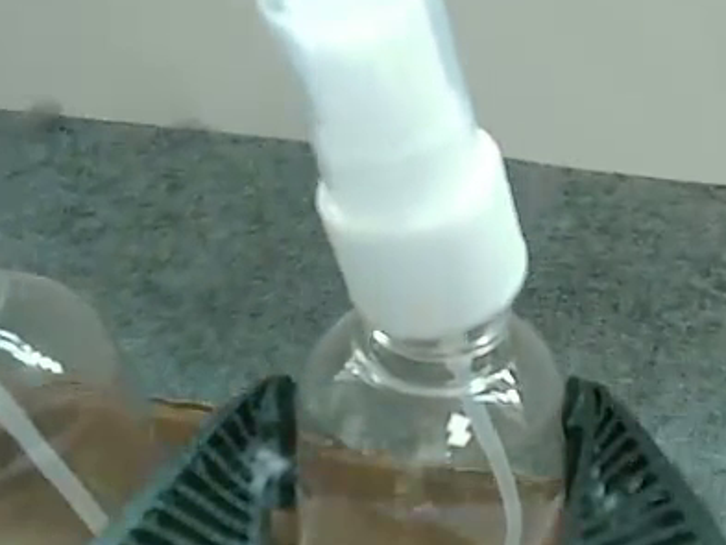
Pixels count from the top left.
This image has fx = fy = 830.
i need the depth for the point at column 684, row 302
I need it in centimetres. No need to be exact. Roughly 25 centimetres from the viewpoint.
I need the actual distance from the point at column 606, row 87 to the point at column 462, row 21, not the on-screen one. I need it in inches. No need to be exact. Just about 2 inches.
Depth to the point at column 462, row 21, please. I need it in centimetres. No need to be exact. 28 centimetres.
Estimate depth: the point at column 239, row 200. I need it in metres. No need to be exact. The depth is 0.30 metres.
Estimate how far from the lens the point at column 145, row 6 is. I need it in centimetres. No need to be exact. It's 31 centimetres away.
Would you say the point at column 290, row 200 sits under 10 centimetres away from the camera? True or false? False
